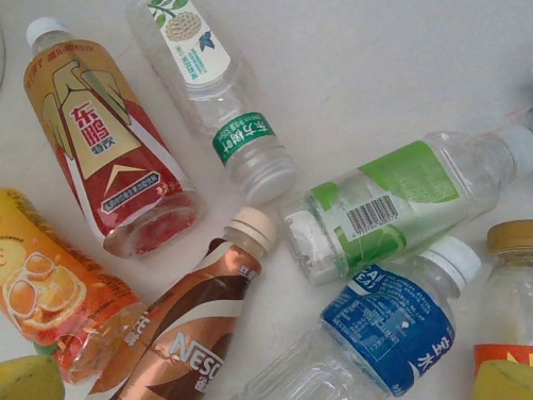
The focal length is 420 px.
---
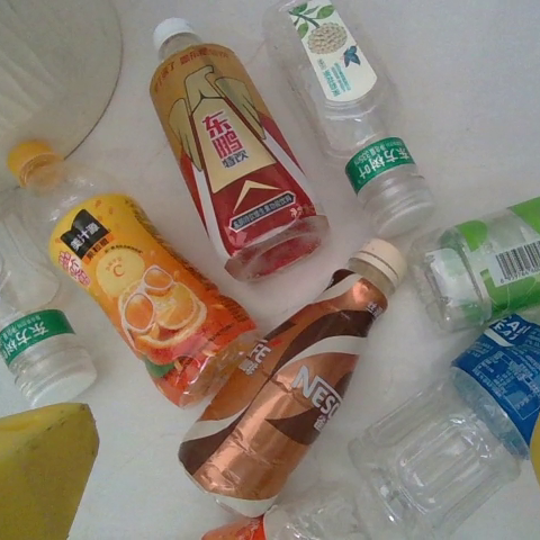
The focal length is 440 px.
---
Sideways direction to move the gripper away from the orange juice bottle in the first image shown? right
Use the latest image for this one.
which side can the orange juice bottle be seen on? left
